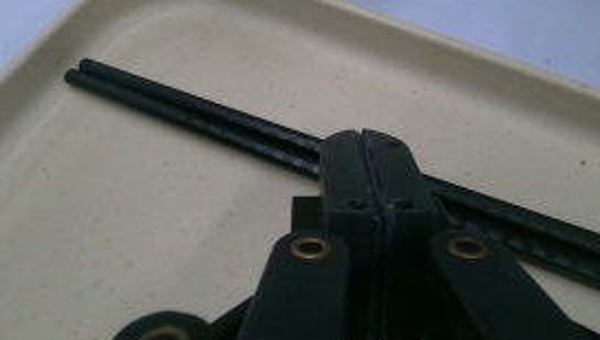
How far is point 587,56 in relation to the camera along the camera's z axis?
0.133 metres

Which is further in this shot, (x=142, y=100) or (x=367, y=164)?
(x=142, y=100)

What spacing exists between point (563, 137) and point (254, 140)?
7.7cm

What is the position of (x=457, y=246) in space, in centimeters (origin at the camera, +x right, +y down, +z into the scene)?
(2.2, 1.1, 6.8)

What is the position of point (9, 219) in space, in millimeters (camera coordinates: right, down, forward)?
(-67, 11, 113)

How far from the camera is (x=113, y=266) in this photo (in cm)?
10.8

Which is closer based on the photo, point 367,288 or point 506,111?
point 367,288

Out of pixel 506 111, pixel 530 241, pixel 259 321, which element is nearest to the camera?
pixel 259 321

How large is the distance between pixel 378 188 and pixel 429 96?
56 millimetres

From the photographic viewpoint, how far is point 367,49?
0.130m

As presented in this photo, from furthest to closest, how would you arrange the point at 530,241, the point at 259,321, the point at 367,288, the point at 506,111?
1. the point at 506,111
2. the point at 530,241
3. the point at 367,288
4. the point at 259,321

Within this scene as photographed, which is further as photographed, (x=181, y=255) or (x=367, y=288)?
(x=181, y=255)

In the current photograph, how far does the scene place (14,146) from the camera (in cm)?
12.0

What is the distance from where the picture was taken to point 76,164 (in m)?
0.119

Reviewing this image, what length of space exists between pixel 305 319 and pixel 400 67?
0.090m

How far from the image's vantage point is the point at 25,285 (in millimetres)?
106

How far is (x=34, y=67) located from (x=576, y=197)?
13.8cm

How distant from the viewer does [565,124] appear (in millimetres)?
118

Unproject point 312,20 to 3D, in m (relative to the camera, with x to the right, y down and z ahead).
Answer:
(0.003, -0.042, 0.133)

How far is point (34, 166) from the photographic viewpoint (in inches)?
4.66

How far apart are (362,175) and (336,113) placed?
0.045m

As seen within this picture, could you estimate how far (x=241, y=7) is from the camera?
0.451ft

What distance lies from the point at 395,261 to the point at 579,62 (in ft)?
0.322
